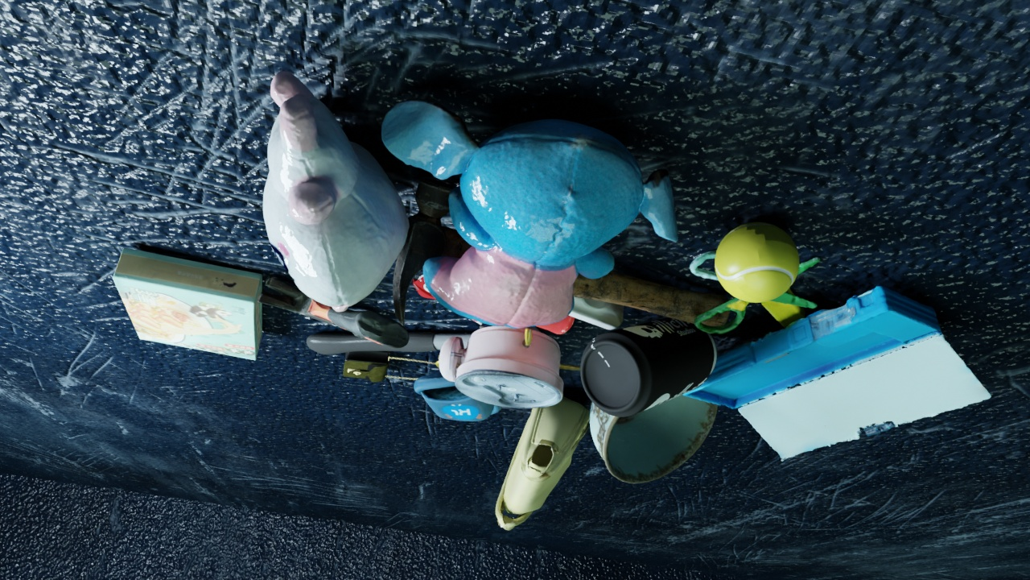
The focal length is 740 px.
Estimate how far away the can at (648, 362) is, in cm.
73.2
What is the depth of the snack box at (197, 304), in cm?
86.0
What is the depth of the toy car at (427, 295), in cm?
77.1
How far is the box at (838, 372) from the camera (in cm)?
75.6
